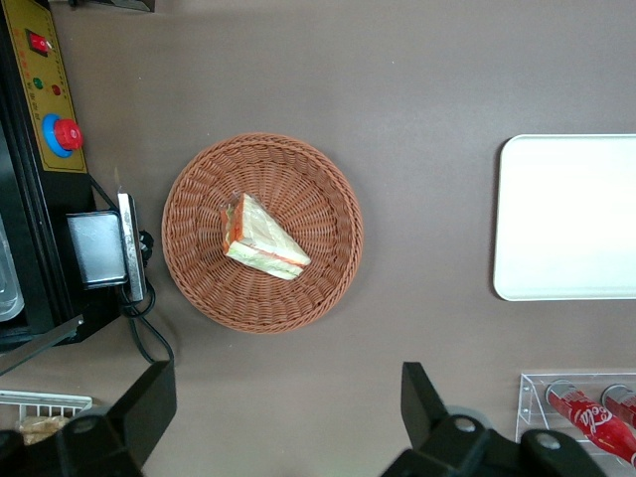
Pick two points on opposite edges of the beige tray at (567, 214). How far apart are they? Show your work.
True size ≈ 26.5 cm
Edges: (563, 135), (563, 299)
Apparent size = 299 - 135 = 164 px
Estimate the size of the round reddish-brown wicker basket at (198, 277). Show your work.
True size ≈ 29.2 cm
Edges: (161, 233), (363, 233)
Apparent size = 363 - 161 = 202 px
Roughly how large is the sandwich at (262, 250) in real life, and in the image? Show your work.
True size ≈ 14.1 cm
Edges: (224, 210), (290, 279)
Apparent size = √((290 - 224)² + (279 - 210)²) = 95 px
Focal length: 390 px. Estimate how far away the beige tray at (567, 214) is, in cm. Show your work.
Distance from the camera = focal length · true size / apparent size = 390 · 26.5 / 164 = 63.0 cm
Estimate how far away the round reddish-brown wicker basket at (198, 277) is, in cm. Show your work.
Distance from the camera = focal length · true size / apparent size = 390 · 29.2 / 202 = 56.4 cm
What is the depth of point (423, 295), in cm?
63.4
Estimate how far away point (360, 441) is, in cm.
67.2
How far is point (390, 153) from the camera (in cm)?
59.8
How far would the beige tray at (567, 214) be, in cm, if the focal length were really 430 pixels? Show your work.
Distance from the camera = focal length · true size / apparent size = 430 · 26.5 / 164 = 69.5 cm
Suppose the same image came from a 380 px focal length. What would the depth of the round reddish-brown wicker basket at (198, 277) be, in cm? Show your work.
Distance from the camera = focal length · true size / apparent size = 380 · 29.2 / 202 = 54.9 cm
